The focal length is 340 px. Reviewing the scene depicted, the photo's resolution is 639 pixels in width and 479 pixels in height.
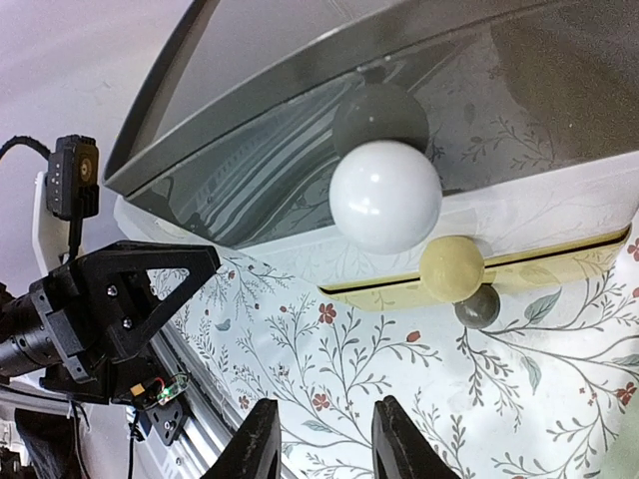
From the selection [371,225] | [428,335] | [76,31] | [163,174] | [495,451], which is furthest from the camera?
[76,31]

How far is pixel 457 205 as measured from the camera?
0.113 metres

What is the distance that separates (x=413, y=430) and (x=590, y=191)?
0.103m

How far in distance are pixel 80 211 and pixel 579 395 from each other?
0.340 metres

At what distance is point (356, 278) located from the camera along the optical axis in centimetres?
19.5

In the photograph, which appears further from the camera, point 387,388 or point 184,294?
point 387,388

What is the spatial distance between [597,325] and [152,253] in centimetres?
28.2

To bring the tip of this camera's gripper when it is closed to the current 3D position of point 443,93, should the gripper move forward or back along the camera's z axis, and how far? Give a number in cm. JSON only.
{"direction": "back", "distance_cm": 2.5}

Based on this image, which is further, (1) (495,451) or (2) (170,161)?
(1) (495,451)

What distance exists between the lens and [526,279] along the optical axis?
0.184m

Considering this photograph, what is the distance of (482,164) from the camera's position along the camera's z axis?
0.298ft

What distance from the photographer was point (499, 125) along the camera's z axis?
0.248 ft

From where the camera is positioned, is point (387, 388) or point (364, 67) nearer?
point (364, 67)

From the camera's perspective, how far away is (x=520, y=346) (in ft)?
0.634

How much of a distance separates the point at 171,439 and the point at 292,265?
0.326 m

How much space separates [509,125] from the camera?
75mm

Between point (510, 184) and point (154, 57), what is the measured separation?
56.7cm

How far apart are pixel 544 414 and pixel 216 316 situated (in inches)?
13.35

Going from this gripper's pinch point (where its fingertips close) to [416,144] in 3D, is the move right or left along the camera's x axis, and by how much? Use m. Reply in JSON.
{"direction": "right", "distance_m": 0.024}

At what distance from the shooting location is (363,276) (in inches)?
7.44

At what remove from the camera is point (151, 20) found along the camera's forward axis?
42.9 cm

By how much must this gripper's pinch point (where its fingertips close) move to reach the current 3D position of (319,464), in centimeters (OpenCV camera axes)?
(-0.2, 13.6, 14.7)

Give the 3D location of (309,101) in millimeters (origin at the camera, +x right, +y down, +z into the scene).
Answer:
(-3, -32, 75)

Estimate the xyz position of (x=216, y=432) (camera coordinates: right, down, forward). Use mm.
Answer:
(-114, 210, 315)

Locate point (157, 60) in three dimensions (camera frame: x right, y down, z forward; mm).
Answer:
(-85, -92, 145)

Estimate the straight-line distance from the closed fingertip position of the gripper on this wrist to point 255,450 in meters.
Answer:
0.033

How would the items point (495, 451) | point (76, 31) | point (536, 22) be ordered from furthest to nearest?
point (76, 31), point (495, 451), point (536, 22)
